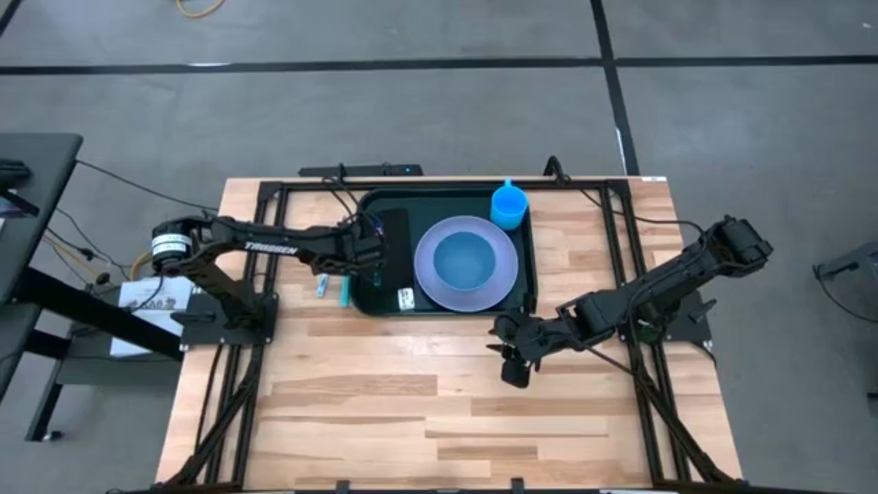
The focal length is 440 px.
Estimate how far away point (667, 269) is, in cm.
67.9
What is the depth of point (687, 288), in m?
0.802
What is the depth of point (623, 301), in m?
0.707
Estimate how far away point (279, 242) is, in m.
0.747
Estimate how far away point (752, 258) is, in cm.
66.1
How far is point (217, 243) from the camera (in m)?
0.681
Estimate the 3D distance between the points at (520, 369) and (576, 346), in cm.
13.5
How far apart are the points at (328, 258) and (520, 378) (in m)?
0.417
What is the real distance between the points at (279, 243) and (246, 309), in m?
0.238
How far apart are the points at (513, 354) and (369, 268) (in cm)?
37.1
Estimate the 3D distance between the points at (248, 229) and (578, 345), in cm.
57.5
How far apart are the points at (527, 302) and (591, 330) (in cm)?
17.0
